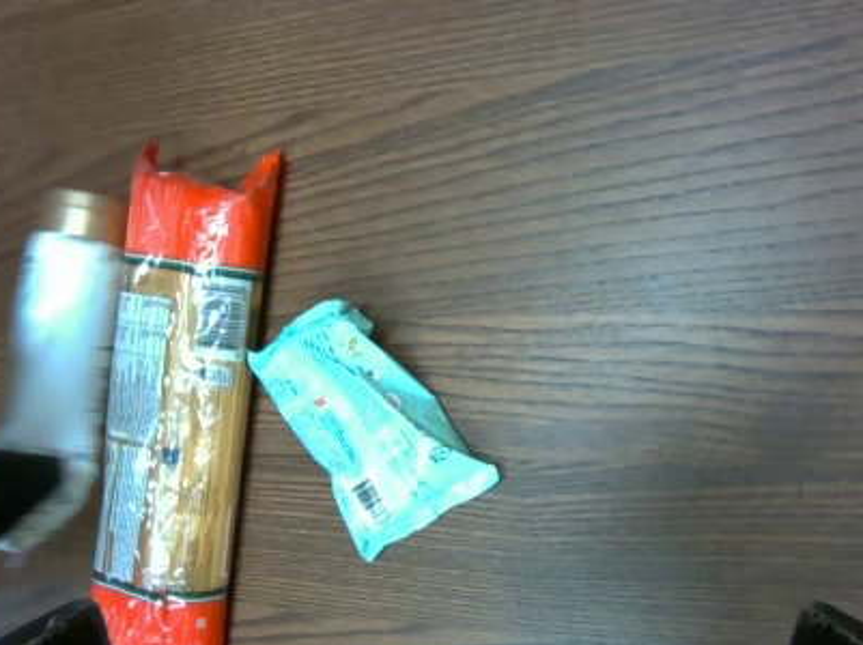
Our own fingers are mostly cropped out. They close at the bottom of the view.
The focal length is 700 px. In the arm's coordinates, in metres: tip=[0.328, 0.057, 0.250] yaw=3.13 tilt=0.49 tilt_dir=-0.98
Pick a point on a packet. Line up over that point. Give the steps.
Packet: pixel (369, 420)
Where the gripper would land: (601, 439)
Offset right in the image ≈ -0.113 m
Offset up in the image ≈ 0.008 m
Image right, in the arm's axes = (cos(yaw), sin(yaw)) = (cos(3.13), sin(3.13)) = (-1.000, 0.012)
Image up, in the arm's axes = (-sin(yaw), cos(yaw)) = (-0.012, -1.000)
Move = offset right × image right + offset up × image up = -0.113 × (-1.000, 0.012) + 0.008 × (-0.012, -1.000) = (0.113, -0.009) m
Target = tip + move = (0.328, 0.057) + (0.113, -0.009) = (0.441, 0.048) m
Distance to move = √(0.113² + (-0.009)²) = 0.113 m
Lined up already (within 0.02 m)? 0.113 ≥ 0.02, so no
